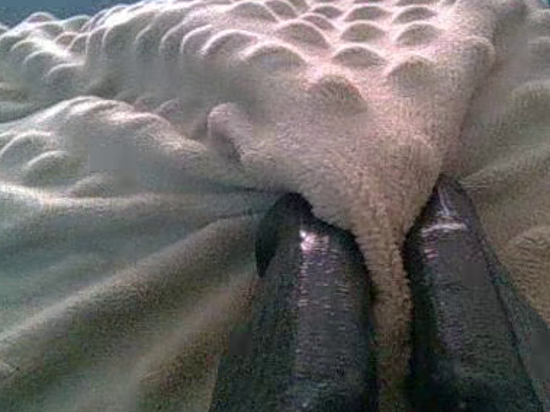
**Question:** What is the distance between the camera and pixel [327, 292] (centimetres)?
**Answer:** approximately 6.3 cm

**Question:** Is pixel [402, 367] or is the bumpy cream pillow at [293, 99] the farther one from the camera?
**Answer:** the bumpy cream pillow at [293, 99]

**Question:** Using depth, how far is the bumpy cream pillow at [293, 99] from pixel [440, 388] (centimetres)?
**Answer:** approximately 5.0 cm

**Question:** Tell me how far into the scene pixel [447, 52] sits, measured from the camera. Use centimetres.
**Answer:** approximately 11.2 cm

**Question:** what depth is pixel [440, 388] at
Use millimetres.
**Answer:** approximately 58 mm

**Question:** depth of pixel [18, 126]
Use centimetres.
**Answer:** approximately 15.5 cm

